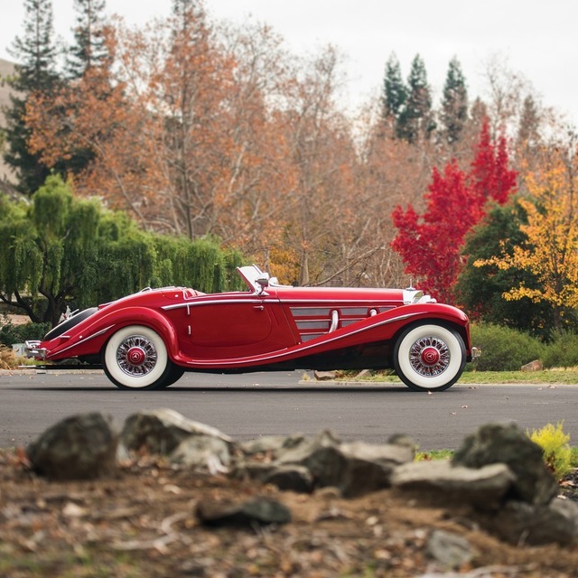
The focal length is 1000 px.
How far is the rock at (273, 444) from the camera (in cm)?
441.4
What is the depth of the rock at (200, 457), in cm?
420.7
